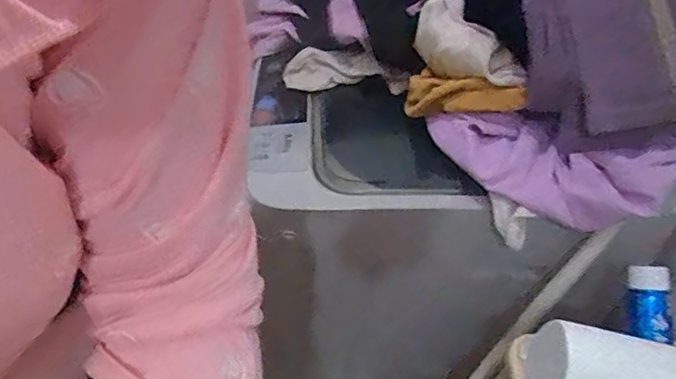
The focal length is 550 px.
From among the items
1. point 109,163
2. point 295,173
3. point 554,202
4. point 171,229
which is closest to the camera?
point 109,163

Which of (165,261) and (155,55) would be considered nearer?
(155,55)

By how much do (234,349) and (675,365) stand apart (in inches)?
13.83

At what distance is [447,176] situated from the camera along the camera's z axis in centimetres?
56.9

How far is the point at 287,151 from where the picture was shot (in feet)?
1.952

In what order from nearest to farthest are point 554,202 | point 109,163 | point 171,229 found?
point 109,163, point 171,229, point 554,202

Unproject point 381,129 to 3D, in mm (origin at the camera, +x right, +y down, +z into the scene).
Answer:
(49, -69, 630)

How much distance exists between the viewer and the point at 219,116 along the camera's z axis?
255mm

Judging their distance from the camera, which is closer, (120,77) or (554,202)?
(120,77)

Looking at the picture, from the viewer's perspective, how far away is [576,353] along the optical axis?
0.440 metres

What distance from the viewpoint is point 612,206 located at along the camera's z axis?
51.1 centimetres

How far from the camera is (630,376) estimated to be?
1.409 ft

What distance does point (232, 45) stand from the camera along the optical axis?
0.255 meters

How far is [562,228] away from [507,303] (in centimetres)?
14.9

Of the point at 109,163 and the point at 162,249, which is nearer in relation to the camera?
the point at 109,163

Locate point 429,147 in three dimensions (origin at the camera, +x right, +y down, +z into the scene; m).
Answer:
(0.097, -0.045, 0.587)

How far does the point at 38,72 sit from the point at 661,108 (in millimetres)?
531

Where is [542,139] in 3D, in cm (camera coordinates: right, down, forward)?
(20.2, -4.9, 54.5)

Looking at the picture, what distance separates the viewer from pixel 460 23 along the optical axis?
57.0 centimetres

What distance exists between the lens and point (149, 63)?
202mm

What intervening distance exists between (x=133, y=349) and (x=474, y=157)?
0.378m

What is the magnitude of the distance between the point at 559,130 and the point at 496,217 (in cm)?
10.4

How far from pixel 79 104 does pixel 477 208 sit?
420 mm
